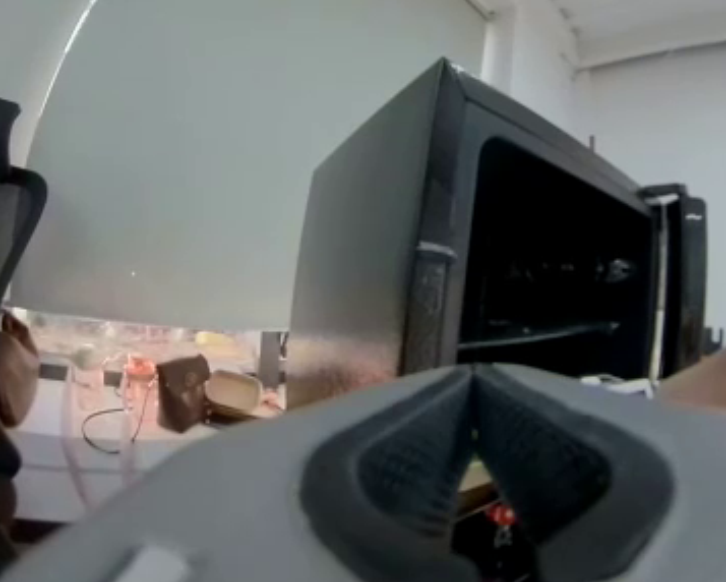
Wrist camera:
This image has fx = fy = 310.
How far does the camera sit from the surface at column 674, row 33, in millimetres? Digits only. 862
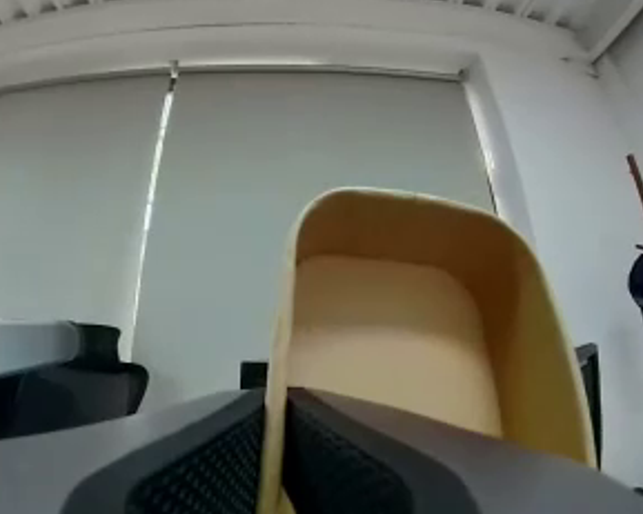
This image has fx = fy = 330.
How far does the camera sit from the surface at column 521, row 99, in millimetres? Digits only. 1566
